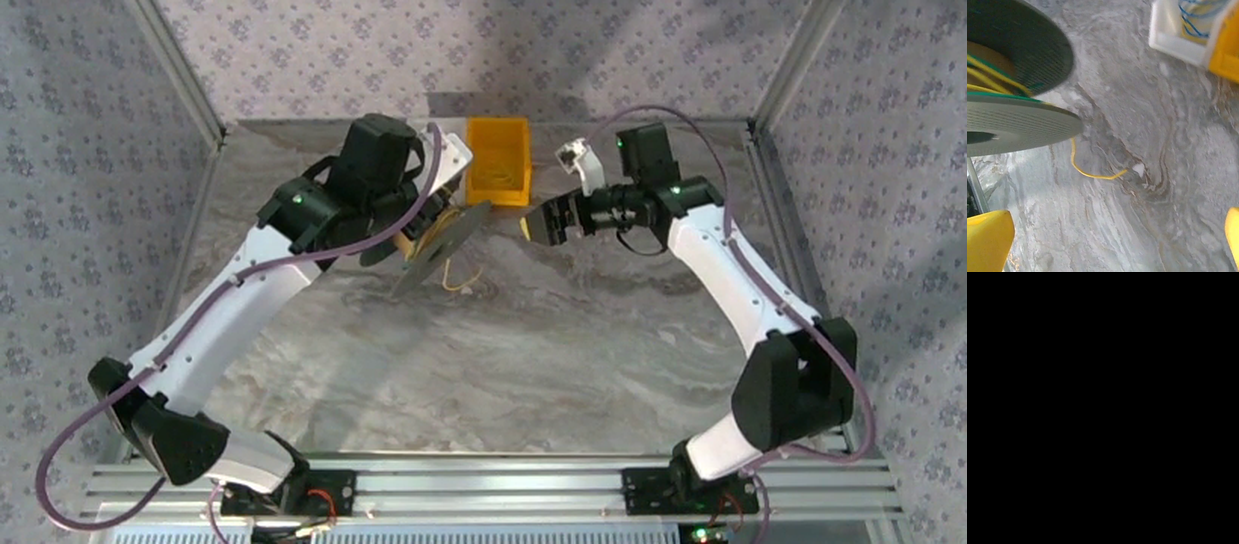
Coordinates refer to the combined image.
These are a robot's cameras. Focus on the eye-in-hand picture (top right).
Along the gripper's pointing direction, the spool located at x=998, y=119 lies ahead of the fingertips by 5.6 centimetres.
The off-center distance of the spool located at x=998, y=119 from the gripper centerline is 7.3 centimetres to the left.
